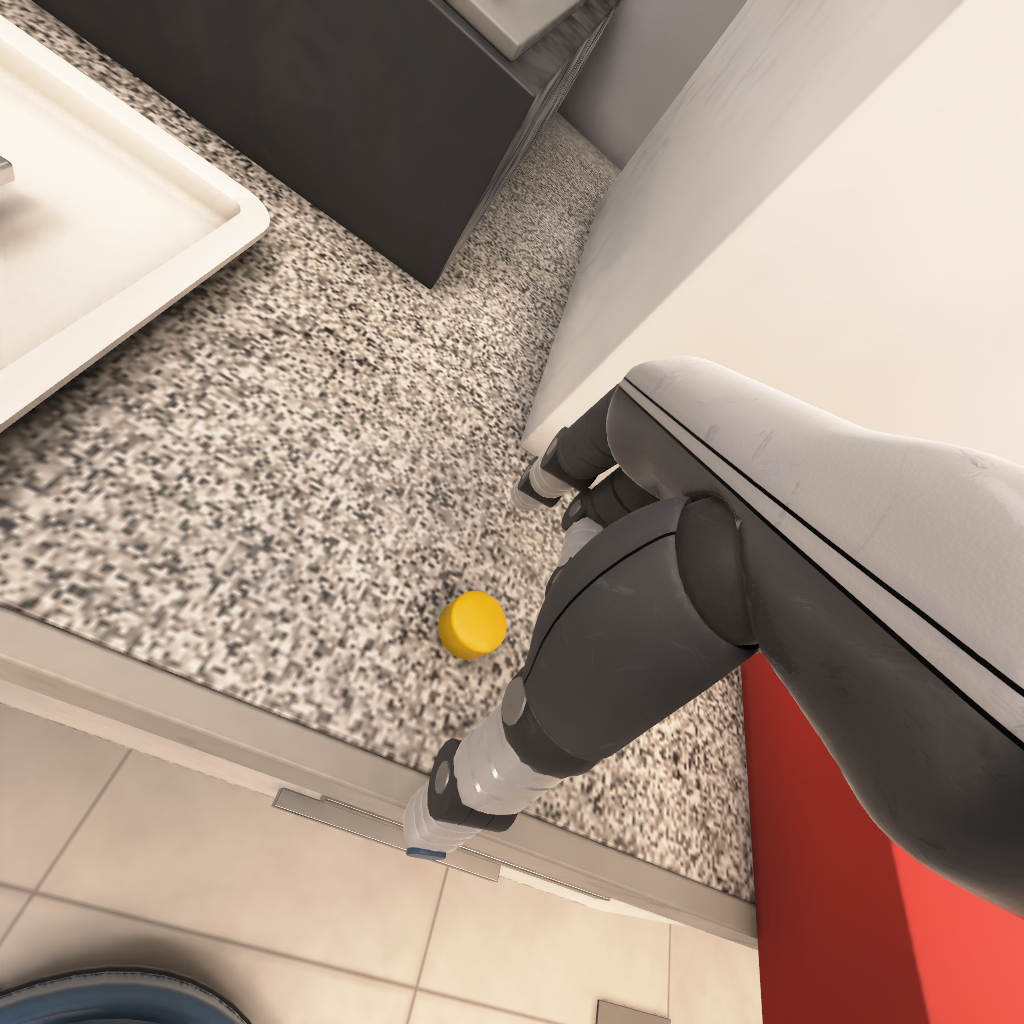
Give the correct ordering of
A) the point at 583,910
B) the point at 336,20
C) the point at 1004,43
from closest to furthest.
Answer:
the point at 1004,43 → the point at 336,20 → the point at 583,910

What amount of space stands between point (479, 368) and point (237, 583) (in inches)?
8.79

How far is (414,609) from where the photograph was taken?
0.252 metres

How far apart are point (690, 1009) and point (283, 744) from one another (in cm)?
144.3

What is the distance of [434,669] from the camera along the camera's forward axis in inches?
9.60

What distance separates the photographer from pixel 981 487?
6.9 centimetres

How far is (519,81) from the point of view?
272mm

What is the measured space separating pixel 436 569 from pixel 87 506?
0.489ft

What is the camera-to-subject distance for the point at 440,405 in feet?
1.073

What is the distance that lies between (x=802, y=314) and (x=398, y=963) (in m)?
1.130

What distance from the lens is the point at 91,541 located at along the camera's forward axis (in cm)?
19.3

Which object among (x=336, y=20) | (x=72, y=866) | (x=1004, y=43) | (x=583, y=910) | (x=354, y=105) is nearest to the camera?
(x=1004, y=43)

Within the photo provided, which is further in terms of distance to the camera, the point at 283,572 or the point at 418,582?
the point at 418,582

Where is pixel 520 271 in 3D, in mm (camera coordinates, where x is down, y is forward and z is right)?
(-220, 460, 8)

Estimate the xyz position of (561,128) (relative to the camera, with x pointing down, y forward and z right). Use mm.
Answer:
(-533, 698, 69)

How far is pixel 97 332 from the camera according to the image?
208 mm

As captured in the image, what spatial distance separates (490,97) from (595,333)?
14.1 centimetres

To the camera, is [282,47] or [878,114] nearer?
[878,114]

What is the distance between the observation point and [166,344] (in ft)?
0.804

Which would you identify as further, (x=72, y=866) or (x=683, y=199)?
(x=72, y=866)

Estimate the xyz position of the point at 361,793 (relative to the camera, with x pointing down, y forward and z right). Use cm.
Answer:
(11.5, 20.5, -6.1)

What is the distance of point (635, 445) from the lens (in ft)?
0.462

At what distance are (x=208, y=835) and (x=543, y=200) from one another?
104.7 cm
